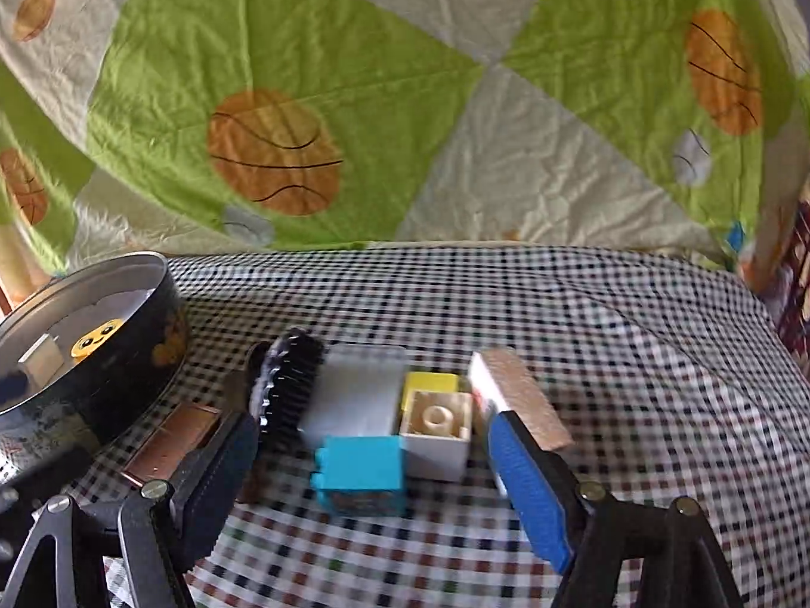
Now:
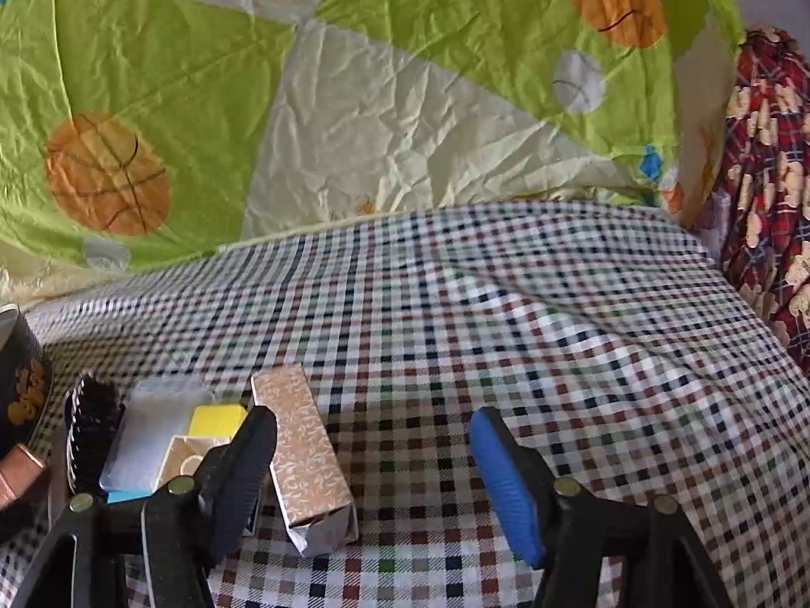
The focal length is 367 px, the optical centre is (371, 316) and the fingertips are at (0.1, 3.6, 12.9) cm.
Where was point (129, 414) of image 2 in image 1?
[325, 371]
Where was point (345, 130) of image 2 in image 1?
[509, 166]
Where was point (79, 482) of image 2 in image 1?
[272, 426]
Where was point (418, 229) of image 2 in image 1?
[556, 261]
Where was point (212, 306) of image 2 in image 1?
[377, 293]
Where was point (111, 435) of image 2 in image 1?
[309, 387]
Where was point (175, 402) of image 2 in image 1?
[376, 366]
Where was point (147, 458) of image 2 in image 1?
[354, 410]
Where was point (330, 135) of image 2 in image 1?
[496, 167]
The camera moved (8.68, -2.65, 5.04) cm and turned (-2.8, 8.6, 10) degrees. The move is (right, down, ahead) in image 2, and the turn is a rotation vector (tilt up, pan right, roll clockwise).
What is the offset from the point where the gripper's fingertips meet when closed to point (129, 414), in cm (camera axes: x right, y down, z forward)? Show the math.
In image 1: (325, 371)
Lens distortion: too large to triangulate
Depth ≈ 17.8 cm
Right of the camera ≈ -14.4 cm
Down from the camera ≈ 5.8 cm
Offset = (right, down, depth) − fingertips = (-14.4, 5.8, 17.8) − (0.1, 3.6, 12.9) = (-14.5, 2.2, 4.9) cm
Is that point where the fingertips would close? no
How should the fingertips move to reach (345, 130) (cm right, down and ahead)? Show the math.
In image 1: (509, 166)
Lens distortion: too large to triangulate
Depth ≈ 30.2 cm
Right of the camera ≈ -2.4 cm
Down from the camera ≈ -16.9 cm
Offset = (right, down, depth) − fingertips = (-2.4, -16.9, 30.2) − (0.1, 3.6, 12.9) = (-2.5, -20.5, 17.3) cm
Is that point where the fingertips would close? no
